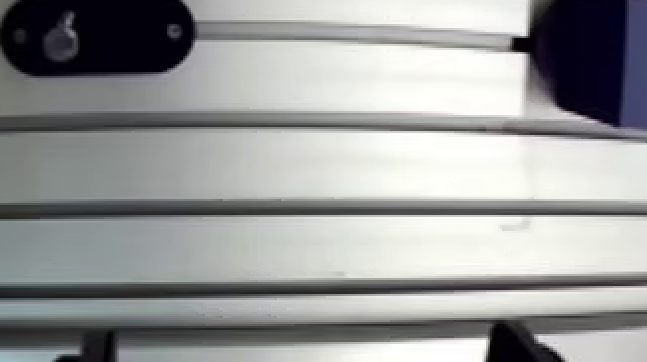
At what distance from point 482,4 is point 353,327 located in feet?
0.685

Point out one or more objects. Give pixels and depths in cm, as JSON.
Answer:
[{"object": "bare table", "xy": [229, 247], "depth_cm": 43.7}, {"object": "black holder", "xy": [96, 34], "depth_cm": 38.4}, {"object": "blue block", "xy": [636, 56], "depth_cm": 38.6}]

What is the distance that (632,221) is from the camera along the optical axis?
0.491 meters

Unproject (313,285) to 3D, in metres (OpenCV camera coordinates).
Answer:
(-0.006, 0.062, 0.457)

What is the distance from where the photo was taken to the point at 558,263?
0.485 metres

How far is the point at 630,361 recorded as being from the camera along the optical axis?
19.86 inches

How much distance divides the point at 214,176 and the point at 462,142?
149 mm

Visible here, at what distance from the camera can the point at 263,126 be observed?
42.8cm

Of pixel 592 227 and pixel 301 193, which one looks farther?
pixel 592 227

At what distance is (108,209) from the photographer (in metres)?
0.421

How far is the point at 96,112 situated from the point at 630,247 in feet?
1.170

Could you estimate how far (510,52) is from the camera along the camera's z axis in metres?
0.447

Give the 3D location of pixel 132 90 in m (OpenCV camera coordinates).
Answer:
(-0.103, -0.050, 0.405)

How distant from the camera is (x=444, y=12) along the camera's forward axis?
0.433 meters

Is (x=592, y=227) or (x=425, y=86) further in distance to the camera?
(x=592, y=227)

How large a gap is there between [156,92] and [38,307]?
144 millimetres

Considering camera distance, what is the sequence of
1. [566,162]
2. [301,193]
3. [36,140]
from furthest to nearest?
[566,162]
[301,193]
[36,140]

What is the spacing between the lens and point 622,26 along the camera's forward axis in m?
0.385
